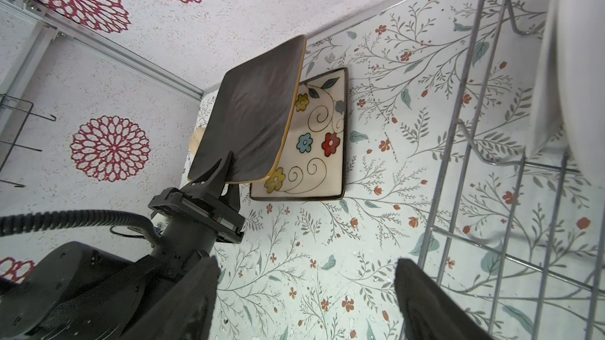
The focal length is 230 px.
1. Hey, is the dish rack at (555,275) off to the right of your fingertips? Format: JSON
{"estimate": true}
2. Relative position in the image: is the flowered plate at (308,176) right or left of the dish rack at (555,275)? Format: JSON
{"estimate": "left"}
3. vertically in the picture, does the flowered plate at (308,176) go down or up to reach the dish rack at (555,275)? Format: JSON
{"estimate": "down"}
